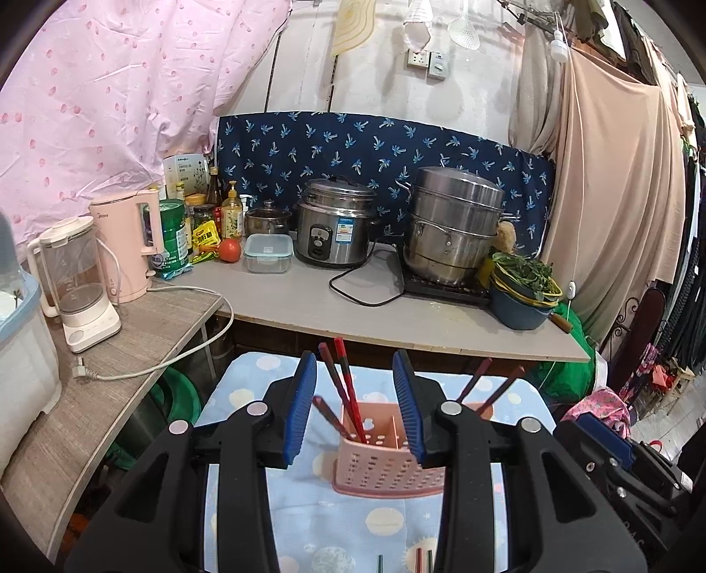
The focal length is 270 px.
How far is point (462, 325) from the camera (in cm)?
67.4
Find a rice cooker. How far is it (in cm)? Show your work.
Position in the image: (335, 225)
Endpoints: (297, 219), (369, 229)
Size in pixels = sqrt((369 - 297)^2 + (229 - 219)^2) = 73 px
Physical size: about 22.8 cm
Distance = focal length * physical size / size in pixels = 270 * 22.8 / 73 = 84.3 cm
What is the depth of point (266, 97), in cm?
94.5
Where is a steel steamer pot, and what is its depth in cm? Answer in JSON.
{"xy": [455, 229], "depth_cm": 67.7}
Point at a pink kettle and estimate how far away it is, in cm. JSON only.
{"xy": [127, 247], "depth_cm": 44.5}
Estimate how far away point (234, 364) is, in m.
0.496
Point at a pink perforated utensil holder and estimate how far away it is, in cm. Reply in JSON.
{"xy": [388, 466], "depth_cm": 25.0}
